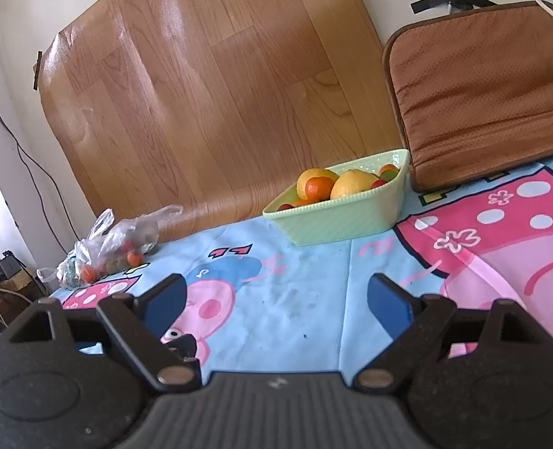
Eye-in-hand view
Q: Figure out the depth difference between the spot at pixel (14, 171) and the closer brown cushion @ (487, 88)
Give it in centimeters.
A: 27.9 centimeters.
Q: Which is more close to camera, the spot at pixel (515, 80) or the spot at pixel (429, 358)?
A: The spot at pixel (429, 358).
Q: Give the depth of the spot at pixel (12, 25) relative to the camera. Give it in centimeters.
A: 60.0 centimeters.
Q: How far is the spot at pixel (379, 168) from where the picture was taken, in centimeters?
A: 46.2 centimeters.
Q: camera to the spot at pixel (199, 170) distance pls
Give it in centimeters.
A: 65.4 centimeters.
Q: Please tell me the depth of the spot at pixel (371, 42) as seen from the camera. Give it in centimeters.
A: 46.0 centimeters.
Q: Please compute the straight-line distance between the brown cushion @ (487, 88) and the spot at pixel (379, 168). Give it in centimeters.
A: 23.3 centimeters.
